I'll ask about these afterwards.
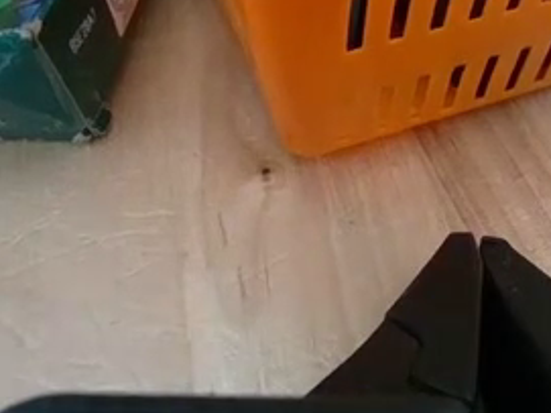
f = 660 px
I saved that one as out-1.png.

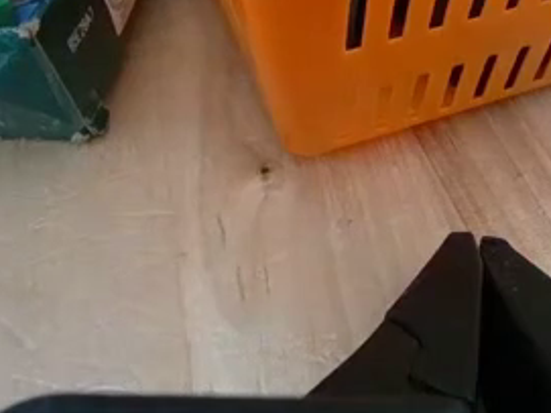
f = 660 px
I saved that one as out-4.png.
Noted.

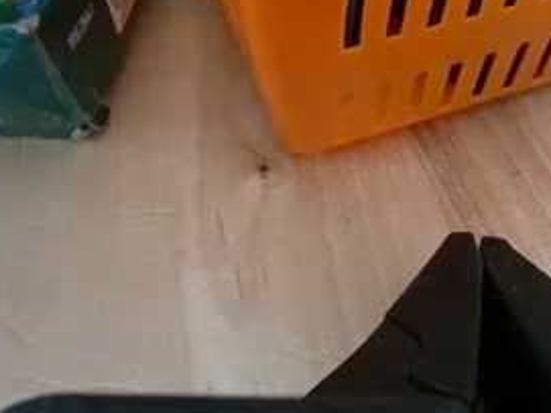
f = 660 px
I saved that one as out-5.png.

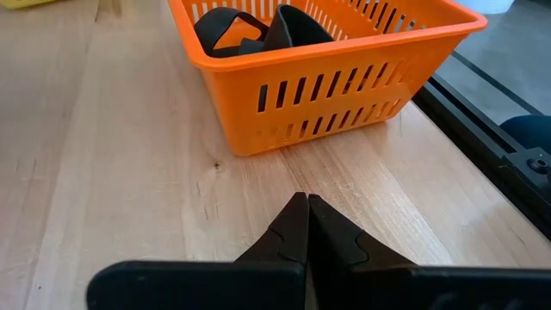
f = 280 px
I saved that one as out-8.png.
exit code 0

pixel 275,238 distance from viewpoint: 0.069 metres
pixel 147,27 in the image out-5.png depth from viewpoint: 0.133 metres
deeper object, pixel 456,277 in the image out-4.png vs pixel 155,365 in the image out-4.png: pixel 155,365 in the image out-4.png
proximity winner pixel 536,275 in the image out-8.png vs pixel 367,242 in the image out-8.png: pixel 536,275 in the image out-8.png
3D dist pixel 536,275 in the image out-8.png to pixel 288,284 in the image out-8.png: 0.031 metres
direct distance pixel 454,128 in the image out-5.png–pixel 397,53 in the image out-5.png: 0.024 metres
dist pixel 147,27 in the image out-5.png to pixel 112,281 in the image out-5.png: 0.054 metres
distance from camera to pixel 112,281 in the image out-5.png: 0.103 metres
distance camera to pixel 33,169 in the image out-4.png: 0.176 metres
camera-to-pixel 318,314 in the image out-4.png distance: 0.149 metres
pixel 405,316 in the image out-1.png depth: 0.076 metres
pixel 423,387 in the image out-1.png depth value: 0.060 metres
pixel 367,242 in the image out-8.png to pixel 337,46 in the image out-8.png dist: 0.093 metres
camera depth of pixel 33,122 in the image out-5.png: 0.114 metres
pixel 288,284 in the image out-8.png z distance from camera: 0.036 metres
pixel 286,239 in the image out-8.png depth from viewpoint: 0.069 metres
